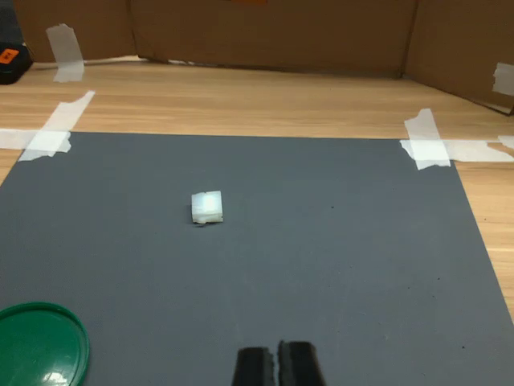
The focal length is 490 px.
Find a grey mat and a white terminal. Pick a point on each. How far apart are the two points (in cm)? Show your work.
Grey mat: at (337, 266), depth: about 36.1 cm
White terminal: at (207, 207), depth: about 39.1 cm
Gap in the image plane: about 10.8 cm
Depth gap = 39.1 - 36.1 = 3.0 cm
Total distance = sqrt(gap in the image plane^2 + depth gap^2) = sqrt(10.8^2 + 3.0^2) = 11.2 cm
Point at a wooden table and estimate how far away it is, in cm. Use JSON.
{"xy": [266, 100], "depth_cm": 53.1}
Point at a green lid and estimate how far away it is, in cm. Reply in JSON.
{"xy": [36, 346], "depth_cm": 31.2}
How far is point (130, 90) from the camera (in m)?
0.55
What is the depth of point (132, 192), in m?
0.42
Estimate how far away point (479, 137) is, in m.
0.48
